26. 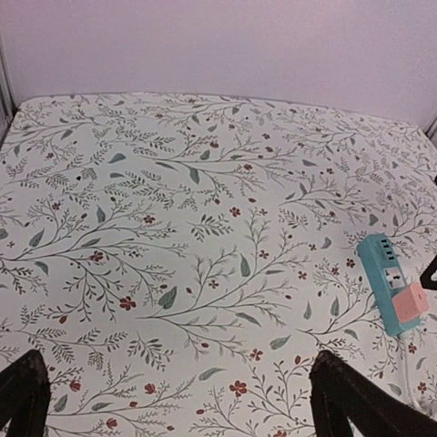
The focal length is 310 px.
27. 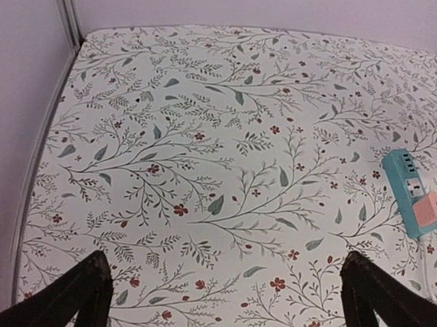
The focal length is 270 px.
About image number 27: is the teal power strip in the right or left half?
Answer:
right
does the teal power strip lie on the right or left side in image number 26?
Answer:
right
